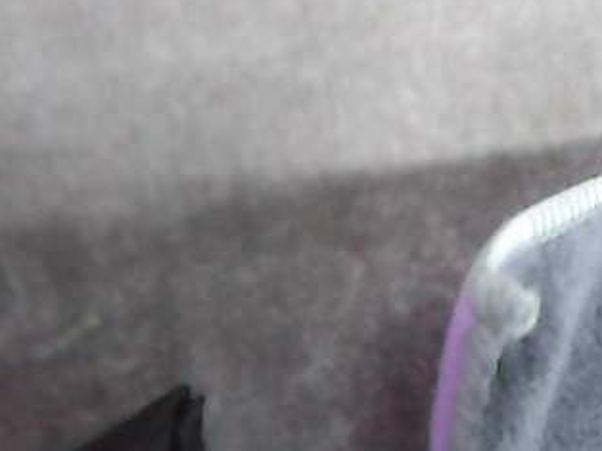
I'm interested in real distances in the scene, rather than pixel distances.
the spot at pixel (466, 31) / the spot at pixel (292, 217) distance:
0.054 m.
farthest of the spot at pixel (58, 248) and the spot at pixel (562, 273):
The spot at pixel (562, 273).
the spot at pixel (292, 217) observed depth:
0.146 m.
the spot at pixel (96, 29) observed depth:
0.135 m.
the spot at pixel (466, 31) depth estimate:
0.167 m.
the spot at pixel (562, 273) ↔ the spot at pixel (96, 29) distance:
0.094 m.
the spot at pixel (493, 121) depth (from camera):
0.168 m.
